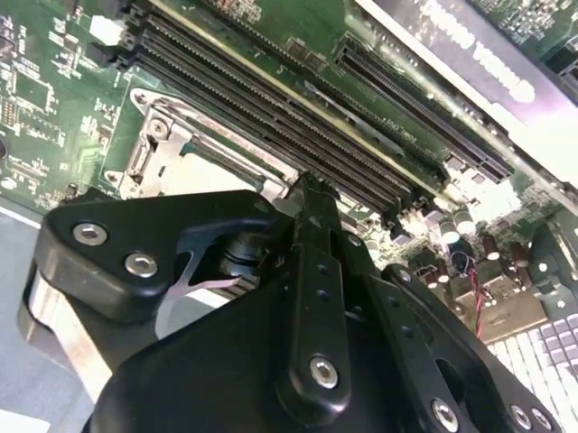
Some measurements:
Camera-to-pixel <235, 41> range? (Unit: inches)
about 4.6 inches

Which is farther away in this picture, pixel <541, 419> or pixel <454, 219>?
pixel <454, 219>

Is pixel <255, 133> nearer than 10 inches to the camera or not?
yes

